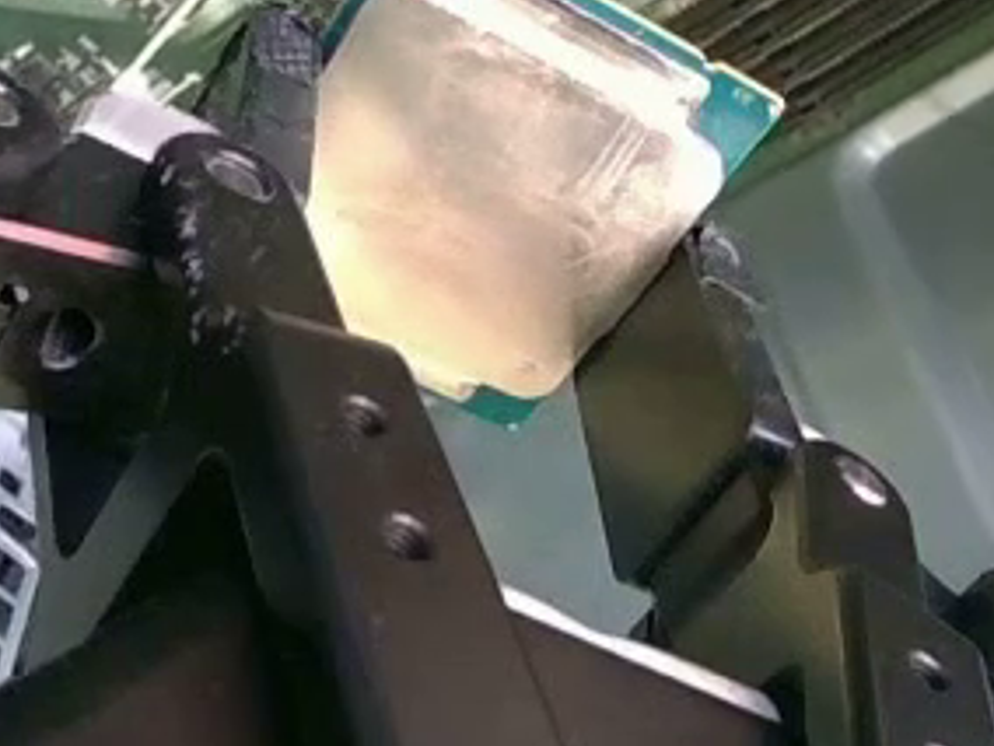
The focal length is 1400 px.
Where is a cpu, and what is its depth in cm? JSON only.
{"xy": [495, 194], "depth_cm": 14.4}
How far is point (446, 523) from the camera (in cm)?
8.1
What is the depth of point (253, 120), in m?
0.128
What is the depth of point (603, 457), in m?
0.145
